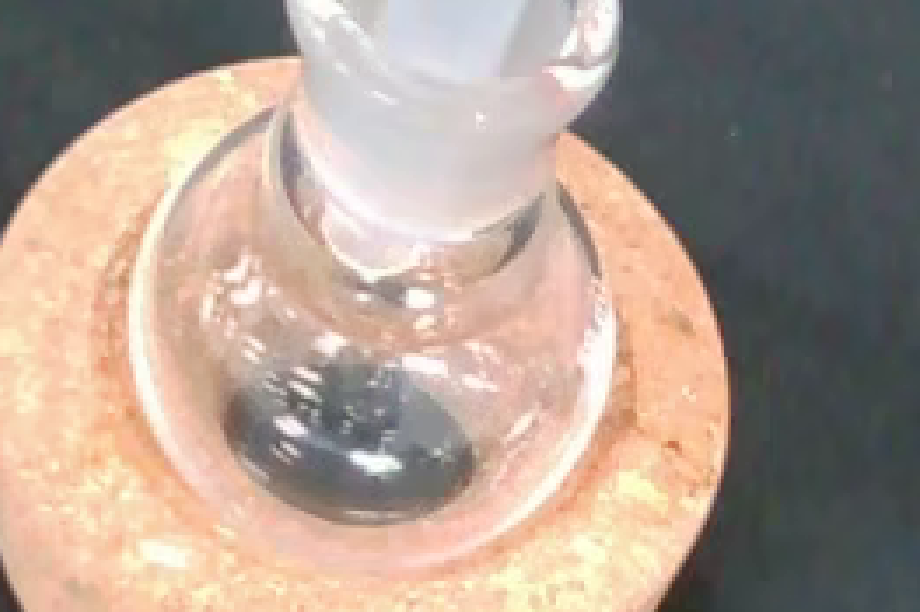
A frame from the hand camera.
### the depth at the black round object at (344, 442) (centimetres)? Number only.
21.3

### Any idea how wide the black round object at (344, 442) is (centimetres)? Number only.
1.7

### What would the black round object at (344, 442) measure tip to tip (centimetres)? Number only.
2.4

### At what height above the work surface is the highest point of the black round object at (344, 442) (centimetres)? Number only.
3.9

